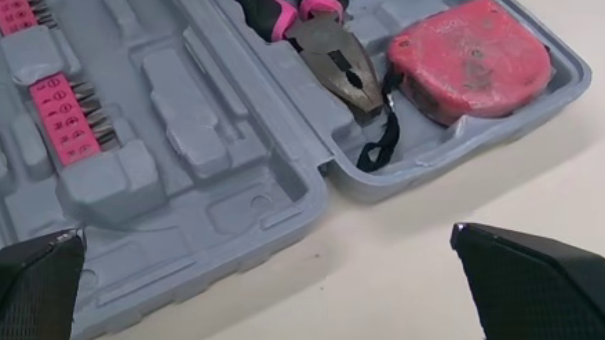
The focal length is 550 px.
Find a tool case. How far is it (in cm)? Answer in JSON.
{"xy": [232, 136], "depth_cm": 21.7}
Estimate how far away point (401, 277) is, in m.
0.199
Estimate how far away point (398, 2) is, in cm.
25.4
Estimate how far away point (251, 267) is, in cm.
20.1
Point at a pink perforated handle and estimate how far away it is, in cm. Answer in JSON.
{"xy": [66, 125], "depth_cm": 21.5}
